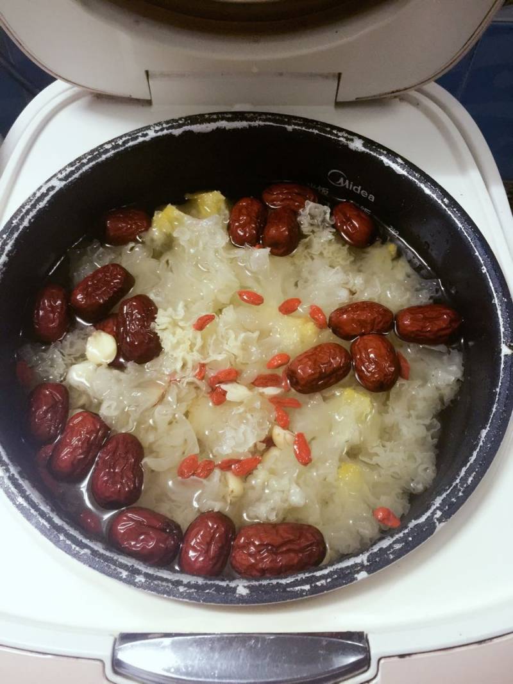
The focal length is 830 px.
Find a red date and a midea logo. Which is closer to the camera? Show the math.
Red date: pixel (276, 549), depth: about 37.7 cm
Midea logo: pixel (347, 183), depth: about 45.7 cm
Comparison: 37.7 < 45.7
Closer to the camera: red date
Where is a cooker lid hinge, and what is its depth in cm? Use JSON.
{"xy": [243, 89], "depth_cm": 43.4}
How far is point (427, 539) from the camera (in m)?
0.355
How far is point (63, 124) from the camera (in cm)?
45.2
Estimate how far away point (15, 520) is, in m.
0.370
